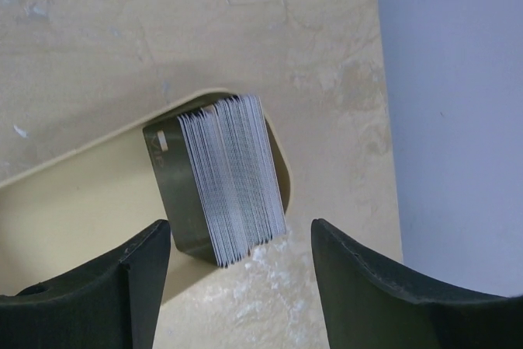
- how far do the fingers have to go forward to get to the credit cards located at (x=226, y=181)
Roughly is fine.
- 4cm
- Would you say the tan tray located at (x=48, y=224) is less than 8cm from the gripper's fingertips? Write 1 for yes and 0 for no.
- 0
